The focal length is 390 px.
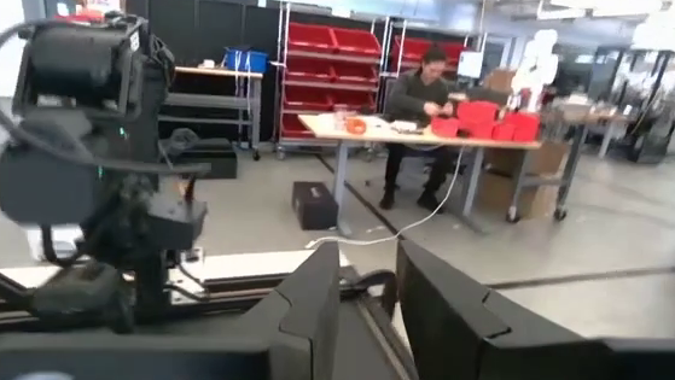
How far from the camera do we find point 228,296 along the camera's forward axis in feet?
2.200

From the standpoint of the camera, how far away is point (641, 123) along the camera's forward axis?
205.70 inches

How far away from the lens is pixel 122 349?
34 mm

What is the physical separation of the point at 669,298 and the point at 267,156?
3.765 m

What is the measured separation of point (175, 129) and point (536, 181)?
3568 mm

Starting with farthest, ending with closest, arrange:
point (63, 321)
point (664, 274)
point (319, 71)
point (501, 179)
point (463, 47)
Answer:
point (463, 47)
point (319, 71)
point (501, 179)
point (664, 274)
point (63, 321)

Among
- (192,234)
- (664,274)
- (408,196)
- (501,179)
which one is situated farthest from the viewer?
(408,196)

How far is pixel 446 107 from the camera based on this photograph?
2.988m

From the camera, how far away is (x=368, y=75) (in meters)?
4.583

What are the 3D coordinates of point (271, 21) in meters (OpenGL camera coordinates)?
(-0.724, 1.838, -4.201)

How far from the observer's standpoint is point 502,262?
2.755m

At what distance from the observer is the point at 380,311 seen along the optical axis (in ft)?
2.238

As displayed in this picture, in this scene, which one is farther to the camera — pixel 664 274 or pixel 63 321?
pixel 664 274

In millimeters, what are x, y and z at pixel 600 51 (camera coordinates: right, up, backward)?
(3394, 1792, -5049)

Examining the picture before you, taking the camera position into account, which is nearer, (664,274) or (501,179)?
(664,274)

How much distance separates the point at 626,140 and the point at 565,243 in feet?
10.901

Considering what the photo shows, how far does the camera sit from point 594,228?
11.545ft

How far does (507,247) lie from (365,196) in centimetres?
132.2

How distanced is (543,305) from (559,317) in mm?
113

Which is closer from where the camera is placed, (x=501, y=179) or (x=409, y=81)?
(x=409, y=81)

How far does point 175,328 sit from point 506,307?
2.095 feet

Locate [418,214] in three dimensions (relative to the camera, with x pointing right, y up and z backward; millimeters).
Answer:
(701, -210, -3411)

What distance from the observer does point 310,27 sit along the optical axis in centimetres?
425.5
